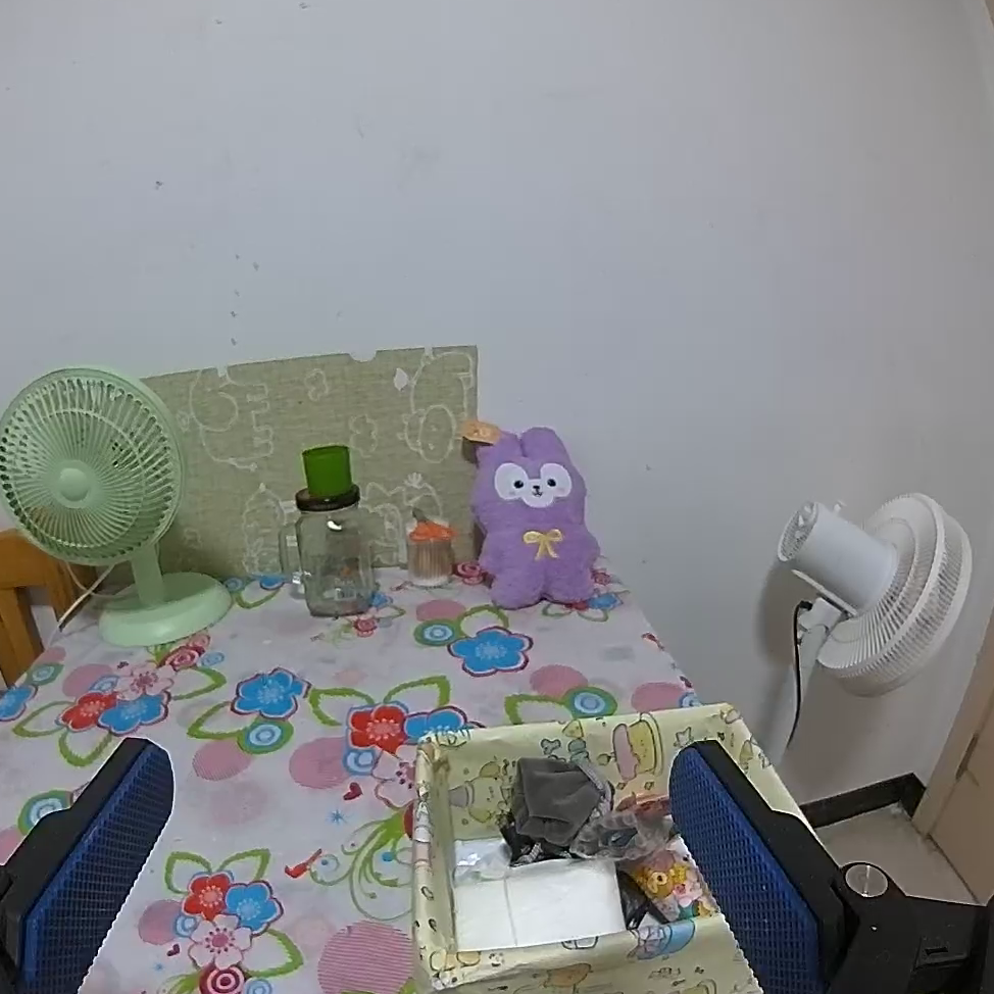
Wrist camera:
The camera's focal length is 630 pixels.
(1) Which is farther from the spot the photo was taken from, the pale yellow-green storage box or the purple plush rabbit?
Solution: Farther: the purple plush rabbit
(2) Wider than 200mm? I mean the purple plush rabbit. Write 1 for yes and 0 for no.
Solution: 0
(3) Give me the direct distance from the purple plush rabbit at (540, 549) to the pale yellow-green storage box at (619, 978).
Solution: Looks like 506mm.
